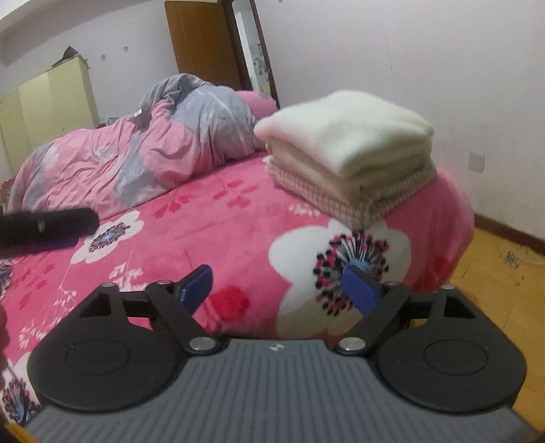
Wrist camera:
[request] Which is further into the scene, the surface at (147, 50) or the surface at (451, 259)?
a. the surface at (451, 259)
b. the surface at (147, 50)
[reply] b. the surface at (147, 50)
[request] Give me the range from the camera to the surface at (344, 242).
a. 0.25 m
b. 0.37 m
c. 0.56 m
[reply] b. 0.37 m
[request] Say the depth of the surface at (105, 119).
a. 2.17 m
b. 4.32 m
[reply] a. 2.17 m
